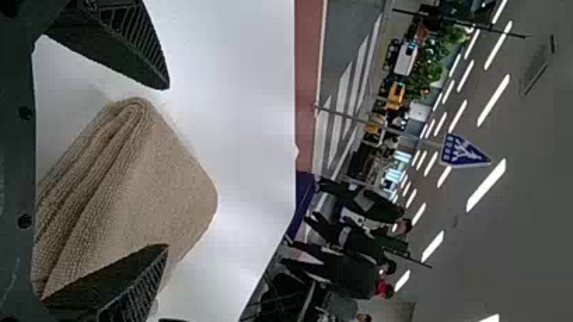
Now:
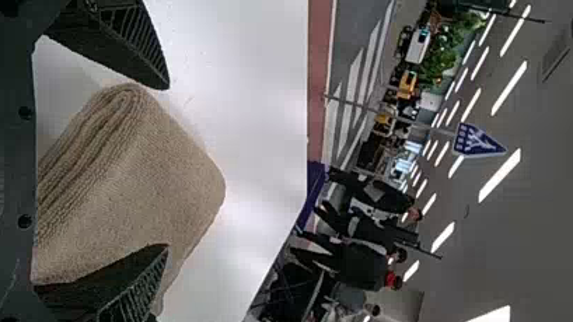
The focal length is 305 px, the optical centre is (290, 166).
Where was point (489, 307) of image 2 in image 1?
[478, 317]
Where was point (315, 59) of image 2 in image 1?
[306, 71]
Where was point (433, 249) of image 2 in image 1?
[423, 259]
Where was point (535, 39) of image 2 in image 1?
[517, 54]
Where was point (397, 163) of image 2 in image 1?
[387, 172]
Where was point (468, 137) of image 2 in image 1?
[455, 148]
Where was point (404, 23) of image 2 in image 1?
[392, 36]
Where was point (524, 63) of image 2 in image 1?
[507, 77]
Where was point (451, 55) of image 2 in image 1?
[438, 67]
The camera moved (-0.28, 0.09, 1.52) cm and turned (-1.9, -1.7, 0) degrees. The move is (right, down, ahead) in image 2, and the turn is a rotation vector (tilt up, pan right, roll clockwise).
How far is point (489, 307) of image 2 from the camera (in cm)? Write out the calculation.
Match in image 1: (478, 317)
Lens distortion: small
With the camera's turn undone = (478, 317) rotated by (1.9, 1.7, 0) degrees = (488, 307)
Disparity in x = 488 - 489 = -1 px, too small to triangulate
Estimated depth ≈ 366.2 cm
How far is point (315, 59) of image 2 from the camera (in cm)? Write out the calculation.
Match in image 1: (306, 71)
Lens distortion: small
With the camera's turn undone = (306, 71) rotated by (1.9, 1.7, 0) degrees = (315, 60)
Disparity in y = 60 - 59 = 1 px, too small to triangulate
Estimated depth ≈ 303.3 cm
